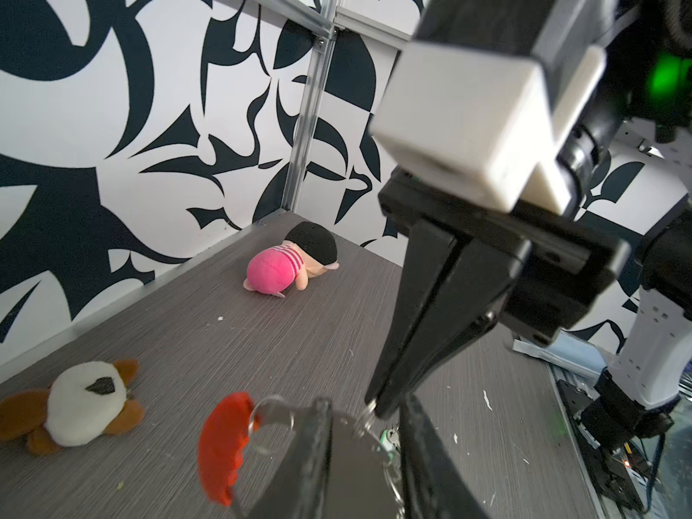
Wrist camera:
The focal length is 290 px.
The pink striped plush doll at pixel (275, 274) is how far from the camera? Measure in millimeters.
500 millimeters.
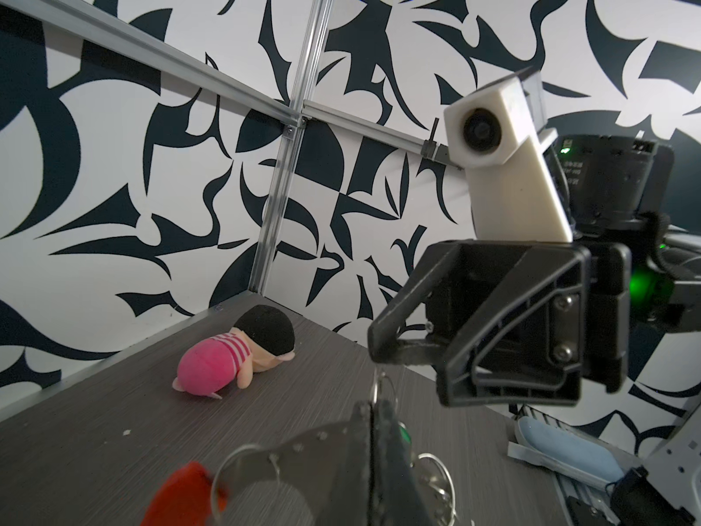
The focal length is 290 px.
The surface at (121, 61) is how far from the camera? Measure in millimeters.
369 millimeters.
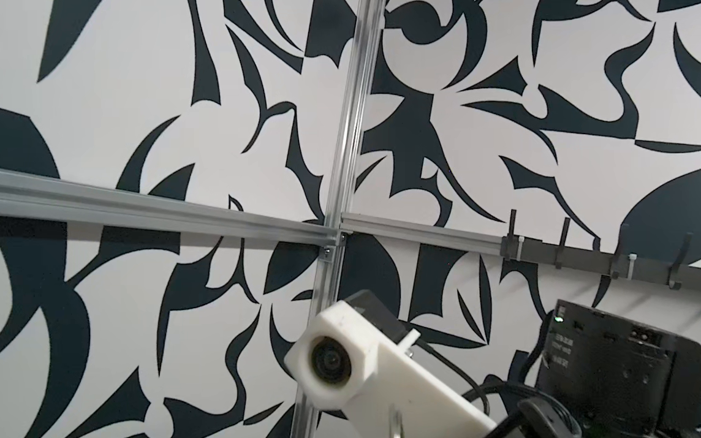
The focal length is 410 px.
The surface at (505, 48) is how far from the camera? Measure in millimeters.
704 millimeters.
